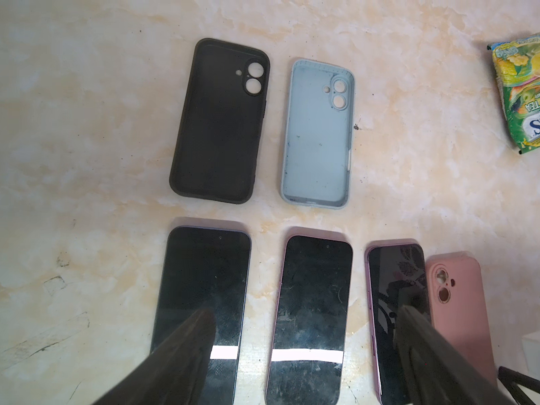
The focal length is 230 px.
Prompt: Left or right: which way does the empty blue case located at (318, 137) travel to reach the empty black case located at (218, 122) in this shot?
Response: Left.

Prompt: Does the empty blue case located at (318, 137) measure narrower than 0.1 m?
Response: Yes.

